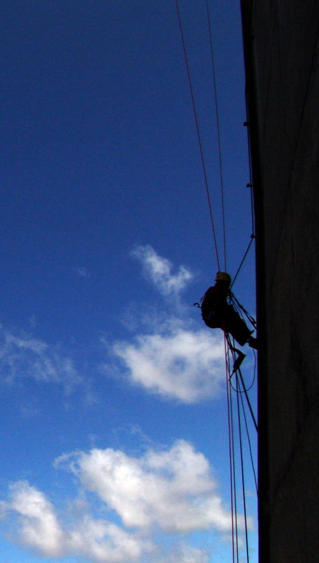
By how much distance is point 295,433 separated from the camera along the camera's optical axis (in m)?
4.21

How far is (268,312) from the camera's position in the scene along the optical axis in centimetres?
616

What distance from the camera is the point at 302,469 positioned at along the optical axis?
397cm

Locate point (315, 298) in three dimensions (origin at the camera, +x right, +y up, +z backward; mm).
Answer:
(970, -103, -3541)

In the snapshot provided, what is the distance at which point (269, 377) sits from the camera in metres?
6.00

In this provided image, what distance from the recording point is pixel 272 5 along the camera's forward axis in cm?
556

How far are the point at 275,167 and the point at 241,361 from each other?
3.60 m

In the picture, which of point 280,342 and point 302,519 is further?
point 280,342

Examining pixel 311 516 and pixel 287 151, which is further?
pixel 287 151

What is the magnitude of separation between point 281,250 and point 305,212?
125 centimetres

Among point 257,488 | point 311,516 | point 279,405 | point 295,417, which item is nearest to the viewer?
point 311,516

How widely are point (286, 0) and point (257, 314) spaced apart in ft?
10.8

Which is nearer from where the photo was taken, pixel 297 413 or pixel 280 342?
pixel 297 413

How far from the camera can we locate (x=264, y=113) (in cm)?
678

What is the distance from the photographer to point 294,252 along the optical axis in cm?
443

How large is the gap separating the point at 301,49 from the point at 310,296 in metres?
1.70

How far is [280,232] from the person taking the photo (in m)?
5.28

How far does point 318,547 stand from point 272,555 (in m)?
2.58

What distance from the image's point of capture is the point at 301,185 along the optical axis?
4.03m

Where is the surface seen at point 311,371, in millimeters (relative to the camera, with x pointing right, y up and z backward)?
(963, -573, -3613)

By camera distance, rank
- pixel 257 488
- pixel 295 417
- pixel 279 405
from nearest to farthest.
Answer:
pixel 295 417 < pixel 279 405 < pixel 257 488

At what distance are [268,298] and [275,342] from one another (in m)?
0.67

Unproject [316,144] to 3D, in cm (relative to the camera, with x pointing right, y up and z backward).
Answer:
(96, 84, -351)
